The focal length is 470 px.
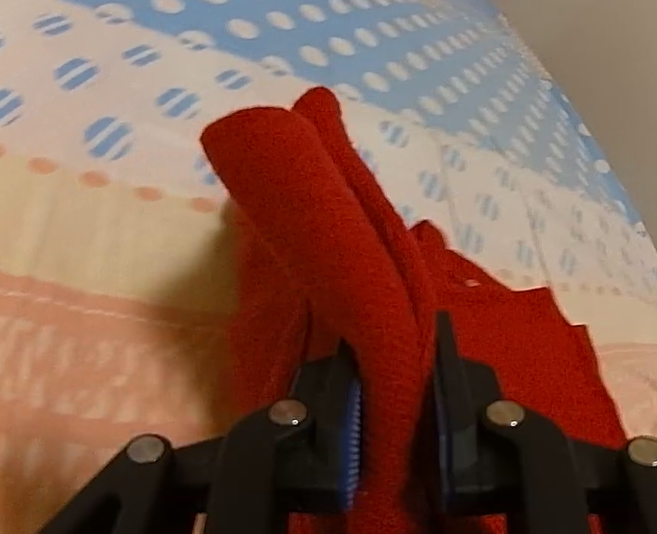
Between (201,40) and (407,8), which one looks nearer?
(201,40)

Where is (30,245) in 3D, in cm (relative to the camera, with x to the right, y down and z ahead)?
(-14.7, -0.5, 19.5)

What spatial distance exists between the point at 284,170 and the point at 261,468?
0.238 ft

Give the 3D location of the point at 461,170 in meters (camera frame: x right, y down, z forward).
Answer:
(0.127, -0.091, 0.426)

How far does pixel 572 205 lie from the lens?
0.54 m

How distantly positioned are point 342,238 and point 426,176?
301mm

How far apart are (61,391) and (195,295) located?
0.284 feet

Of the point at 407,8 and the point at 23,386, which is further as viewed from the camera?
the point at 407,8

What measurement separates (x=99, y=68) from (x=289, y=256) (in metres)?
0.24

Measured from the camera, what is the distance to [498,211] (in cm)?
42.5

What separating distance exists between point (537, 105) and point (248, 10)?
0.52 m

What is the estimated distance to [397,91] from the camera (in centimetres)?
45.4

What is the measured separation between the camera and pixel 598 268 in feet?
1.57

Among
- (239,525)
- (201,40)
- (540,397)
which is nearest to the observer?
(239,525)

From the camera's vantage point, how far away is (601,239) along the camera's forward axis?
0.53m

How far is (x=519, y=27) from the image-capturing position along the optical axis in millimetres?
1755

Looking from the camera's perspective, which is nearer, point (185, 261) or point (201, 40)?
point (185, 261)

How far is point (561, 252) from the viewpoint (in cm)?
44.7

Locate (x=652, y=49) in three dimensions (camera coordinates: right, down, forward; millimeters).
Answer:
(1198, -792, 1285)

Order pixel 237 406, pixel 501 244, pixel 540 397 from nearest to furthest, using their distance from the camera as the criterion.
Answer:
pixel 237 406, pixel 540 397, pixel 501 244

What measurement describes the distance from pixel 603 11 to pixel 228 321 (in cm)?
197.2

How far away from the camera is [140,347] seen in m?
0.20

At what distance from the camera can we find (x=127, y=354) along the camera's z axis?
0.655 ft
